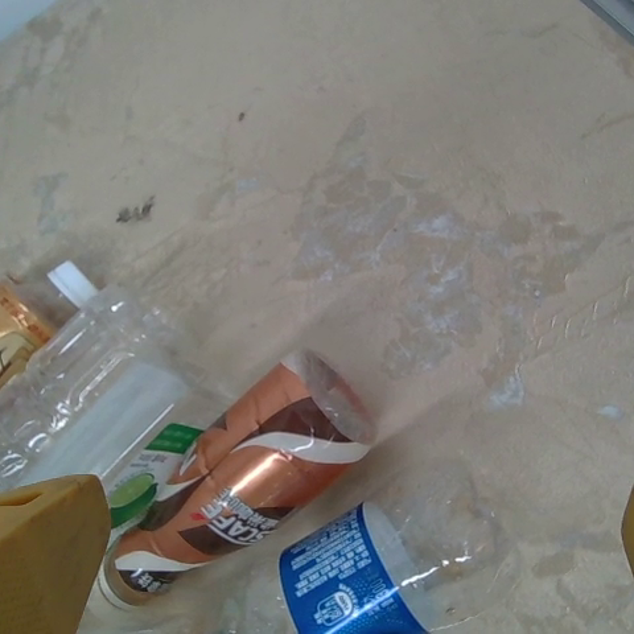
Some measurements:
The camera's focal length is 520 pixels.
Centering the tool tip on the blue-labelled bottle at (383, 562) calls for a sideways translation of 0.7 cm right.
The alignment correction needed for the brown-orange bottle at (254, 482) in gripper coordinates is 4.7 cm left and 9.0 cm down.
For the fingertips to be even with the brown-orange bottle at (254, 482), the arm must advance 9.4 cm.
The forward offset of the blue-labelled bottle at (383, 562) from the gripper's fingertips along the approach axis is 6.6 cm.
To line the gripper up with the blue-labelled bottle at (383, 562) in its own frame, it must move 10.2 cm down.
